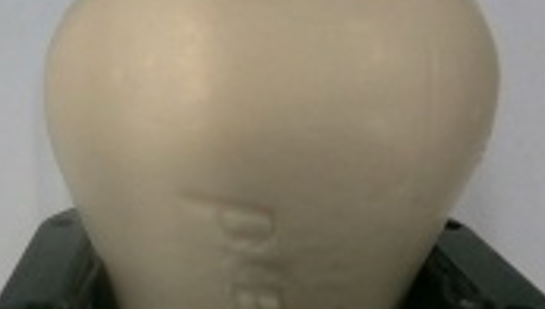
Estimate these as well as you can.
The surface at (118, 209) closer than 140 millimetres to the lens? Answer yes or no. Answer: Yes
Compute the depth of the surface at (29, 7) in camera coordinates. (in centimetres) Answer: 21.7 centimetres
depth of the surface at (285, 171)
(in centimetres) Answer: 6.4 centimetres
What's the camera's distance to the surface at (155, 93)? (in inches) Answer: 2.4 inches
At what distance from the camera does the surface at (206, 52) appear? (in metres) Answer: 0.061 metres
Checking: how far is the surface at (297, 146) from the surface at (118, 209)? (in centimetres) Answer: 1.8 centimetres
